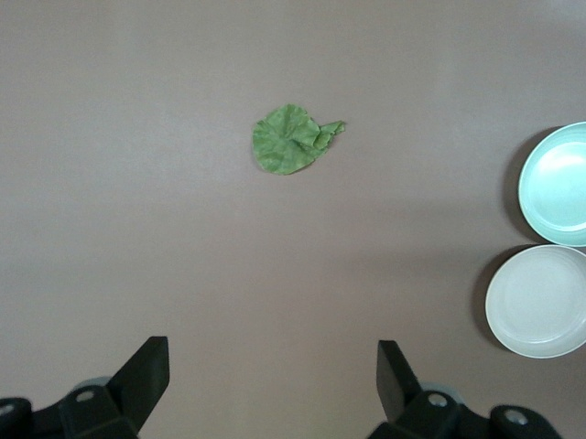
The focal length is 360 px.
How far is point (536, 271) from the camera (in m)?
0.595
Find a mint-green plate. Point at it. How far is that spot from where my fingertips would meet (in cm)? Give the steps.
Where the fingertips would meet: at (273, 357), depth ≈ 16.4 cm
Mint-green plate: at (552, 182), depth ≈ 57.5 cm
Ahead = object depth − fingertip depth = 57.5 − 16.4 = 41.1 cm
Right of the fingertips ≈ 43.0 cm
Down from the fingertips ≈ -12.9 cm
Straight-line distance = √(ahead² + right² + down²) = √(41.1² + 43.0² + (-12.9)²) = 60.9 cm
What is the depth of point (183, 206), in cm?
60.8
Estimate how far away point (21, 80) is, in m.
0.589
